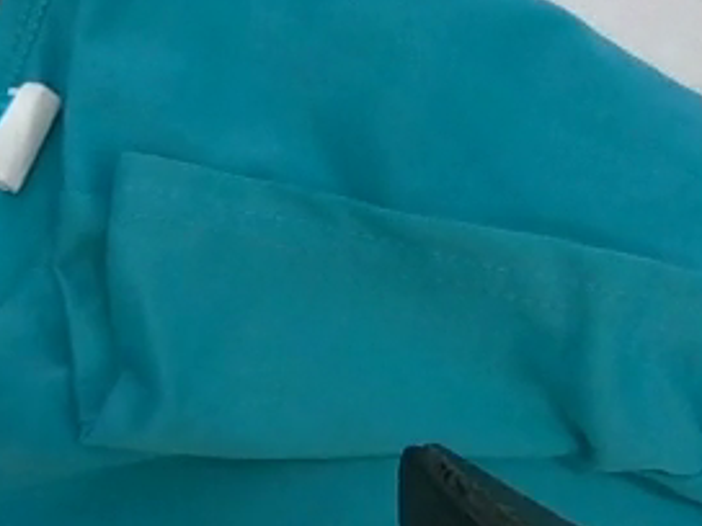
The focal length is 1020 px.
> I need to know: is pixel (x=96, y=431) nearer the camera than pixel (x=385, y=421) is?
yes
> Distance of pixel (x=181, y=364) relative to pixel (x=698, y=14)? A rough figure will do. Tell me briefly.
It's about 18cm.
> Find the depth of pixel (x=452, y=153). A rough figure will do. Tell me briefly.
26cm or so.
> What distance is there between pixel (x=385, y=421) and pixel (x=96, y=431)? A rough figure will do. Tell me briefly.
About 7cm, straight-line.
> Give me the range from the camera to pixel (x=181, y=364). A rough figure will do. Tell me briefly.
Looks like 22cm.
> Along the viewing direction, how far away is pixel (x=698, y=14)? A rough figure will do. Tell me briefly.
That's 31cm.
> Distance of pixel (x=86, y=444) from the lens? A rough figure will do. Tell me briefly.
About 21cm from the camera.
